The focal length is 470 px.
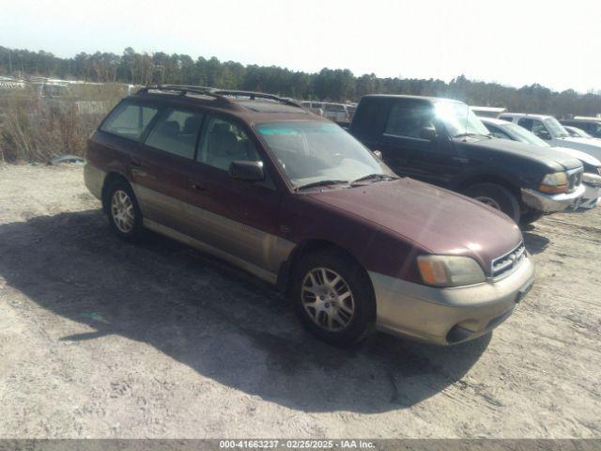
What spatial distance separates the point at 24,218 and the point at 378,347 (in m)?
4.93

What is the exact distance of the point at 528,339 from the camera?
3.88 m

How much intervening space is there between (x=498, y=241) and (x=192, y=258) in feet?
10.2

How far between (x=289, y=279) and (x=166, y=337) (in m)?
1.04

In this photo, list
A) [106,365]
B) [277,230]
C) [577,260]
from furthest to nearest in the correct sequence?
1. [577,260]
2. [277,230]
3. [106,365]

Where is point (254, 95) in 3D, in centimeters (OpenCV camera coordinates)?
(-53, -150, 537)

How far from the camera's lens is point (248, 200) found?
3.93 meters

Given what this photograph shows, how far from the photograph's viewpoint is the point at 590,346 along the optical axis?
12.6 ft

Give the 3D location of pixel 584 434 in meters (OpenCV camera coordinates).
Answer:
(1.72, 1.26, 2.82)

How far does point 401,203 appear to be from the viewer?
3.75m

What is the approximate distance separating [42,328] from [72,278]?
963 mm

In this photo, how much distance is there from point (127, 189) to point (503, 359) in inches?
161

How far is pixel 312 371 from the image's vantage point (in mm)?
3244

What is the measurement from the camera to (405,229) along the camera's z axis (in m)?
3.27

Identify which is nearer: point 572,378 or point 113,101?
point 572,378

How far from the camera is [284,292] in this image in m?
3.87

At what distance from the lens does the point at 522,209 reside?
6398 mm

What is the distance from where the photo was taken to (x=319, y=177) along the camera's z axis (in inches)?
157

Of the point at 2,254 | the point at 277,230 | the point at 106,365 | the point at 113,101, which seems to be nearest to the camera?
the point at 106,365

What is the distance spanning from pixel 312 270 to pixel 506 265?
1.44m

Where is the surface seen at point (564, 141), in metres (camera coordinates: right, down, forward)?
(6.69, -2.13, 11.77)

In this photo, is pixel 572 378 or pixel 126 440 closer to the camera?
pixel 126 440

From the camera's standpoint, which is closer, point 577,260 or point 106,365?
point 106,365
